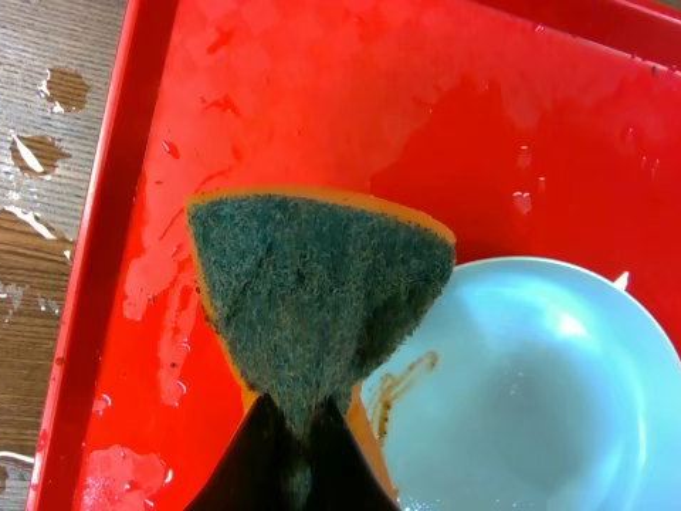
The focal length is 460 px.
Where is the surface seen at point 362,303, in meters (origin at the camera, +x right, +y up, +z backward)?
(0.004, -0.009, -0.088)

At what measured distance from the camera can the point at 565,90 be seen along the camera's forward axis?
209 mm

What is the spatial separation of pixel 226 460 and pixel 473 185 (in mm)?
165

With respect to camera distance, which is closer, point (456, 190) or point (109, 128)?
point (109, 128)

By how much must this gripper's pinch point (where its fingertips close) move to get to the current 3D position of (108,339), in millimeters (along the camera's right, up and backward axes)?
(-79, 2, -74)

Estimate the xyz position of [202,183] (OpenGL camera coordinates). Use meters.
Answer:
(-0.053, 0.028, -0.174)

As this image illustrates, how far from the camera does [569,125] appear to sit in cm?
21.1

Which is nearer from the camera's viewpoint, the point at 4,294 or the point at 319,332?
the point at 319,332

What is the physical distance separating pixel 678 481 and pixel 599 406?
0.046m

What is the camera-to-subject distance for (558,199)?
0.213 metres

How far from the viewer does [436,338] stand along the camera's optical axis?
0.202 meters

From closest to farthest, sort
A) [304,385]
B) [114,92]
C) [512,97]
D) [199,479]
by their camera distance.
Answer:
1. [304,385]
2. [114,92]
3. [199,479]
4. [512,97]

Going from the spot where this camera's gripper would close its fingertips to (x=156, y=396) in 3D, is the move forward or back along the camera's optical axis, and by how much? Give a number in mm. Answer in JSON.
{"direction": "forward", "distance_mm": 81}

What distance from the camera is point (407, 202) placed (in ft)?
0.640

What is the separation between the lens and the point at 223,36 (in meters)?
0.172

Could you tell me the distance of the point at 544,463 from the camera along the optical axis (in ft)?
0.726

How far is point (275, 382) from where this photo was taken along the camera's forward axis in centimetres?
8.2

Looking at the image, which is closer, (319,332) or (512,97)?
(319,332)

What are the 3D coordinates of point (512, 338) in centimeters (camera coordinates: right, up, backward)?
(7.6, -3.7, -21.1)

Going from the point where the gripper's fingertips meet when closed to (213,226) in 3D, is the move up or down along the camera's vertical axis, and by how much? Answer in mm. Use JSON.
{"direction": "up", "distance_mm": 40}

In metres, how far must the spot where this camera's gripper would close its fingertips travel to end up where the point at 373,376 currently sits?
0.106

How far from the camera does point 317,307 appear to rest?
0.279 feet

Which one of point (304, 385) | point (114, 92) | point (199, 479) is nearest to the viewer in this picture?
point (304, 385)

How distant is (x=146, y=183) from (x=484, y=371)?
16.3 cm

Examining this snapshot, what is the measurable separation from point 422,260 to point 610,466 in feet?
0.659

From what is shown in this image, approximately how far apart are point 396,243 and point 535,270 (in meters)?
0.130

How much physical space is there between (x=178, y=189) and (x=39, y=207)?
52 mm
